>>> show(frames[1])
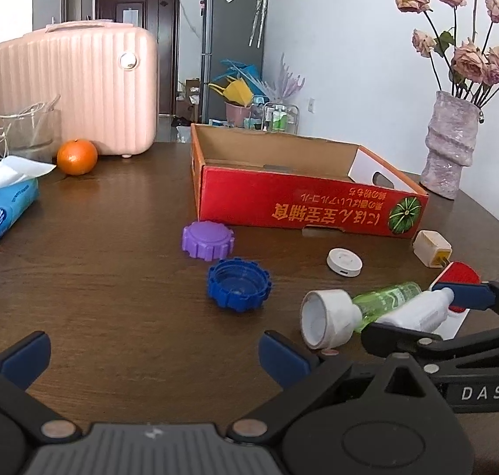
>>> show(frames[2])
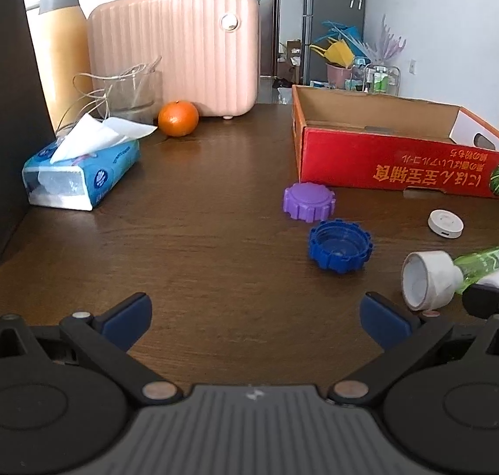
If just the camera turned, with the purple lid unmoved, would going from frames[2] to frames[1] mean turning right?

yes

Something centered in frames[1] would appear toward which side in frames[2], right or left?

right

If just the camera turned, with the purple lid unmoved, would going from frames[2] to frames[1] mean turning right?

yes

